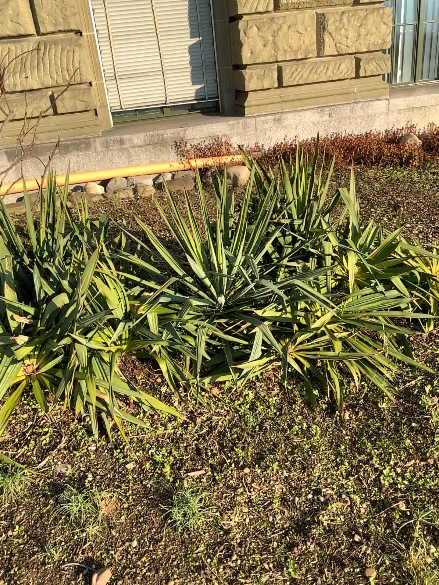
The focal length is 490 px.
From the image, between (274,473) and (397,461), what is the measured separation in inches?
18.1

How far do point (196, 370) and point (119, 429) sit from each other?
44cm

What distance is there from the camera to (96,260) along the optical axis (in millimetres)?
2070

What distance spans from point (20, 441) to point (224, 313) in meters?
1.04

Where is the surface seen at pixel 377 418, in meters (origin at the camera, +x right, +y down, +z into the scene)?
(0.65, 0.54, 1.98)

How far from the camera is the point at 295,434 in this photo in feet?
6.34

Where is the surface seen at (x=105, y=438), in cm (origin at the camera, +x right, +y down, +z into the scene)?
(-45, 60, 191)

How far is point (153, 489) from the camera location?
67.1 inches

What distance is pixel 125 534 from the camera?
1.55 m

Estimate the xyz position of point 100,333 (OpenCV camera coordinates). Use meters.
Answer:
(-0.49, 0.20, 2.03)

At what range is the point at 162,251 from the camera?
2.07 metres

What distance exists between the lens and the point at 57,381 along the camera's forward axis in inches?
80.5

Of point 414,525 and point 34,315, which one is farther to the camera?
point 34,315

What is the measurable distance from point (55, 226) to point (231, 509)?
1422 mm

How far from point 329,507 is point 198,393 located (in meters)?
0.73

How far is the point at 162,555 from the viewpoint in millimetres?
1494

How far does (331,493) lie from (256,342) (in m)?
0.68

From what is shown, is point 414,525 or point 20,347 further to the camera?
point 20,347

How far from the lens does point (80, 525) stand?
5.17 ft

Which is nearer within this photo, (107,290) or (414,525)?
(414,525)

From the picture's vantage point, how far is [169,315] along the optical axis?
7.12 ft
